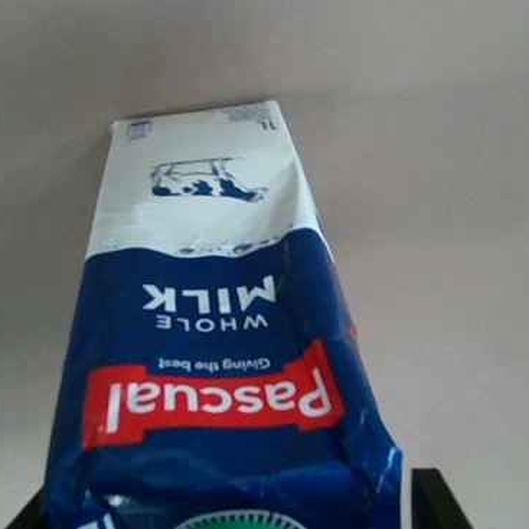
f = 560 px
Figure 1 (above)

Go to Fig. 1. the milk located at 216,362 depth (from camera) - 5 inches
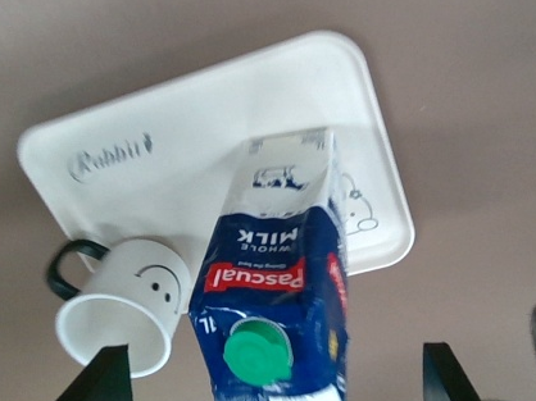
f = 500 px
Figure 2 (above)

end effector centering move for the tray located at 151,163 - left 5 inches, then up 1 inch
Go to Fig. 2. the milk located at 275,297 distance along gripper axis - 3 inches
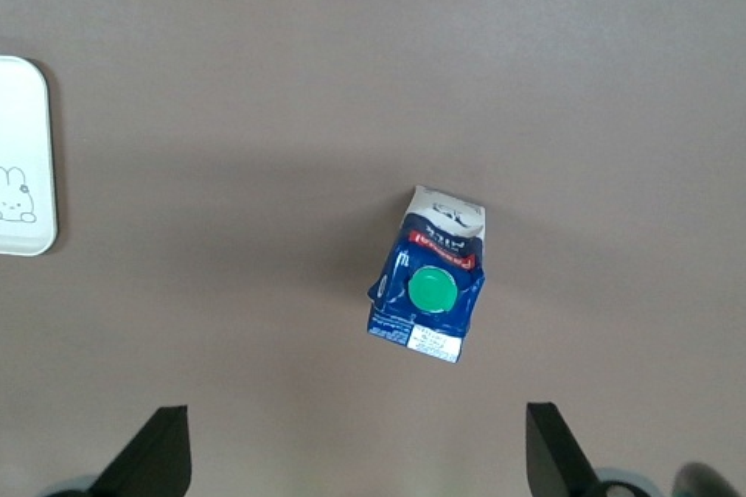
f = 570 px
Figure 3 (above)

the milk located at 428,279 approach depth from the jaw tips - 9 inches
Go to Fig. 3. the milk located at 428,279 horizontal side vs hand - right
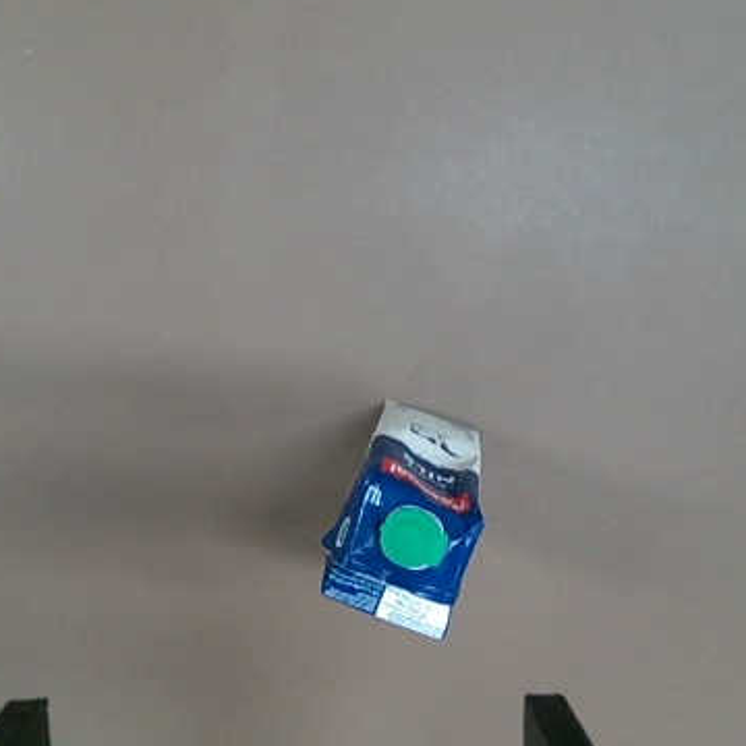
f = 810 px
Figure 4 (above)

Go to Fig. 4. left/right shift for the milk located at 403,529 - right 2 inches
